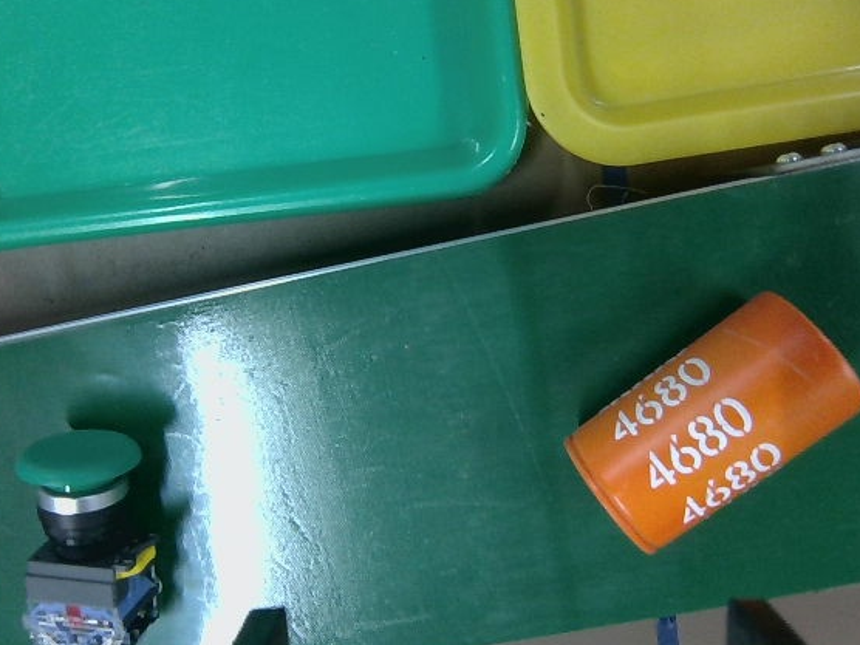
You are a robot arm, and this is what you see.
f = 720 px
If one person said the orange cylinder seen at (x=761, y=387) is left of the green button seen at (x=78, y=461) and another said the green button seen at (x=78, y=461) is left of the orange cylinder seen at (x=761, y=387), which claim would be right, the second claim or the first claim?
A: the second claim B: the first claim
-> A
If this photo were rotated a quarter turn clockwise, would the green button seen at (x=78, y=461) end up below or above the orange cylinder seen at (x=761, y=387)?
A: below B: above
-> B
